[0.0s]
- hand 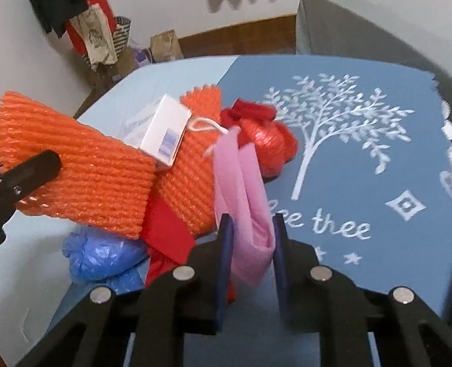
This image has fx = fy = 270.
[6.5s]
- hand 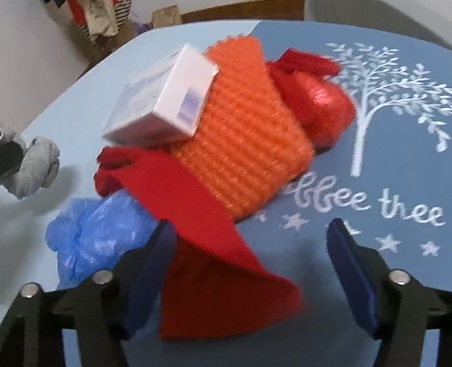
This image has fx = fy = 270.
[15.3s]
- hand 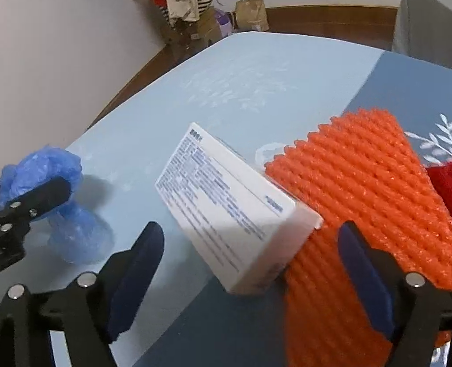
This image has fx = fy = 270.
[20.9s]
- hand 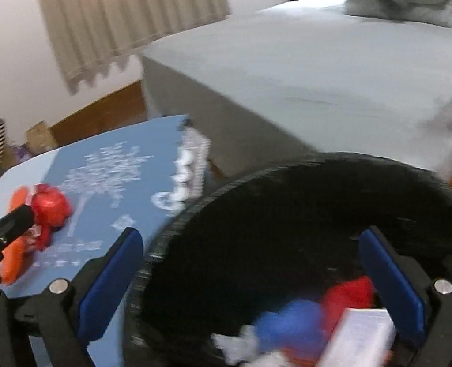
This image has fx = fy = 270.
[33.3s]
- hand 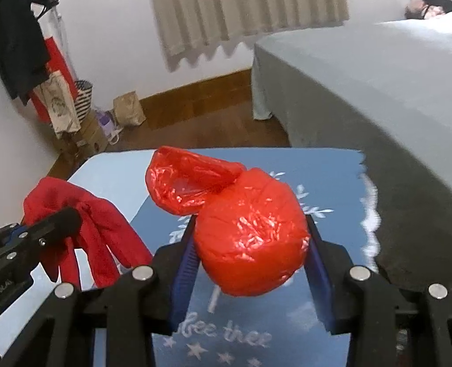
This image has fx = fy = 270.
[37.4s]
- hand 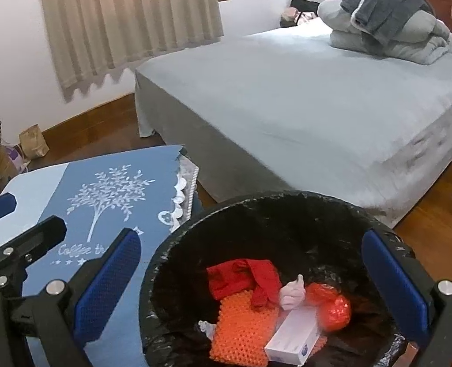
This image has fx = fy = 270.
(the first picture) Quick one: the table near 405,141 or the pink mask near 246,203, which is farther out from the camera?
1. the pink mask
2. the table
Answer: 2.
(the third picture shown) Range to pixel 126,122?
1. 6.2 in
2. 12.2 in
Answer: 2.
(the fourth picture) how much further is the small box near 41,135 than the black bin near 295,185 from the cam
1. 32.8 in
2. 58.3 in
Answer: 2.
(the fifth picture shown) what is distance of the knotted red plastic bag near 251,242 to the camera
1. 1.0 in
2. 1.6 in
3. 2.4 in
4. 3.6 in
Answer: 4.
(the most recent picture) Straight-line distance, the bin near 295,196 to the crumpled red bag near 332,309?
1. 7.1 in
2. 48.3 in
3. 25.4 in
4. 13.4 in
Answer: 1.
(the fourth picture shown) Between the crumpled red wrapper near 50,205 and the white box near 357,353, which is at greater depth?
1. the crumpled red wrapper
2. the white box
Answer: 1.
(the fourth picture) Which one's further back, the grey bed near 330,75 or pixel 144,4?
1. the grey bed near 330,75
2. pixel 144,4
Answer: 2.
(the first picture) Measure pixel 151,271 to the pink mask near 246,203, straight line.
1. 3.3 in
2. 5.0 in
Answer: 2.
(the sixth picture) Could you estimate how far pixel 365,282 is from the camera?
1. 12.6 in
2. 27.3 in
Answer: 1.
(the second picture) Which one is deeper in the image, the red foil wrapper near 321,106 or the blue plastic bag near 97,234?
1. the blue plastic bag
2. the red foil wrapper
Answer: 2.
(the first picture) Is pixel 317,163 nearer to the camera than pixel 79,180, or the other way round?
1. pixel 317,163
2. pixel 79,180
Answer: 2.
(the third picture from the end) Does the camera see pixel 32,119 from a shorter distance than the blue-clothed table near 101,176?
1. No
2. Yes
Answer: 1.
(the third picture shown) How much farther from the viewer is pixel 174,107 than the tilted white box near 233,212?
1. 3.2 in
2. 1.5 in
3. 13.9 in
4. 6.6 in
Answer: 4.
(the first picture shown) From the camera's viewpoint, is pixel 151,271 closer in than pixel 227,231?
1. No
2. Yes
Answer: 1.
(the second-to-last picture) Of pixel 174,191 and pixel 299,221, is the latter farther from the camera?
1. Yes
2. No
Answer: 2.
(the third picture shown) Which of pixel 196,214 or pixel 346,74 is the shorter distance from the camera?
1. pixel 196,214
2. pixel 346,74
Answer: 1.
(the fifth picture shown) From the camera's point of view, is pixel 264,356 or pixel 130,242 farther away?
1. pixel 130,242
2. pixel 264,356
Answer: 2.
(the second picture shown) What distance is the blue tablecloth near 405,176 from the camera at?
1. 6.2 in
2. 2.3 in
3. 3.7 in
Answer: 1.
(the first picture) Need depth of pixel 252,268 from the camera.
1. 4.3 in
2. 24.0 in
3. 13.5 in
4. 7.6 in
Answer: 1.
